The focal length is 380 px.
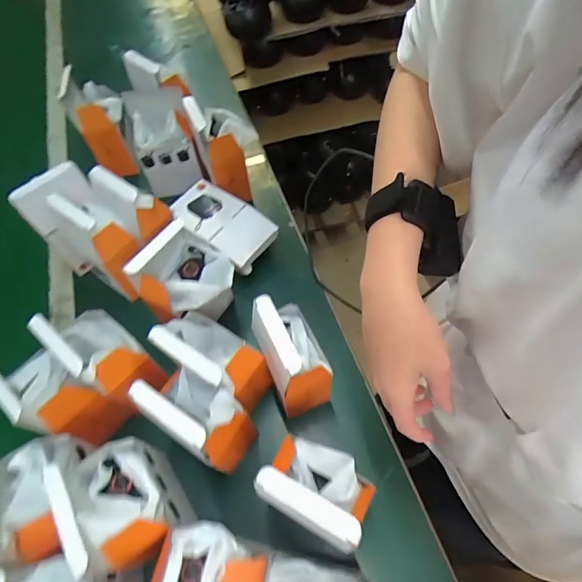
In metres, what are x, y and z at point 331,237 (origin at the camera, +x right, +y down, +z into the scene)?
(0.164, -0.217, 1.553)

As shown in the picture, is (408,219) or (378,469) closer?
(408,219)

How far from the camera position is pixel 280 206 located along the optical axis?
0.721 meters

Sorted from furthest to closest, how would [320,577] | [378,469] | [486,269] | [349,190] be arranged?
[349,190]
[378,469]
[320,577]
[486,269]

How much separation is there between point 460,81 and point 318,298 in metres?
0.426

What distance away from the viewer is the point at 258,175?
2.498ft

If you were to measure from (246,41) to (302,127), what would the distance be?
0.316 metres

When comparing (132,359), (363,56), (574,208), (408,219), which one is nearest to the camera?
(574,208)

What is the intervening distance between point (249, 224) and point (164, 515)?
0.420 metres

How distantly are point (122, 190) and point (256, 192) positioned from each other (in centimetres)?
27.7

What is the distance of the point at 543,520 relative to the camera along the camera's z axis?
0.349 m

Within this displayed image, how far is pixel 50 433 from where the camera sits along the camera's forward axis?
15.95 inches

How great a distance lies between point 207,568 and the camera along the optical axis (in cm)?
33.2

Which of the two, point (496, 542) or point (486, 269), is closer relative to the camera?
point (486, 269)

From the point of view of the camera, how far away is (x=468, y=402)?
36.5 centimetres

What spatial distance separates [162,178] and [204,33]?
1.979 ft

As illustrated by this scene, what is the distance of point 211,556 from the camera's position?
1.115ft

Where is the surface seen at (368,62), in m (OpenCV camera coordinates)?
(0.257, -0.752, 1.260)

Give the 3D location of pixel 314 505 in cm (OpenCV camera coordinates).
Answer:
(2.0, 17.8, 31.8)

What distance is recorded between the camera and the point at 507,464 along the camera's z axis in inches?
13.81

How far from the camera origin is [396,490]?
20.18 inches

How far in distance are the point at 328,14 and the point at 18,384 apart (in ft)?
3.935

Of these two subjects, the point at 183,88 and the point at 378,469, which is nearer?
the point at 378,469
